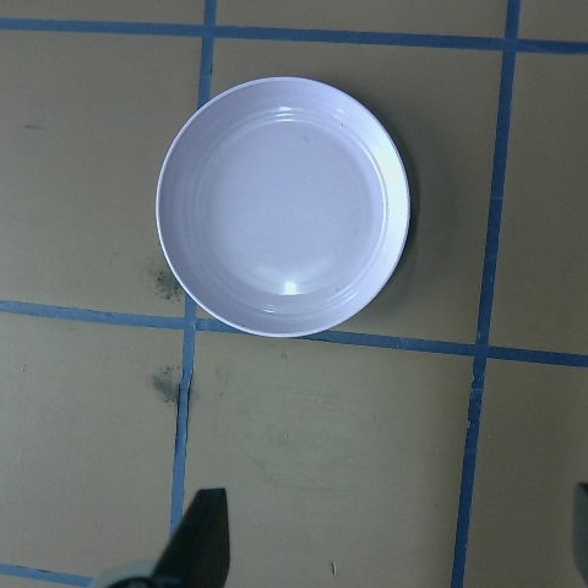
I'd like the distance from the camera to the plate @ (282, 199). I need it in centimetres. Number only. 45.5
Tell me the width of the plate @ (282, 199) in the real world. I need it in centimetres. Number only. 19.6
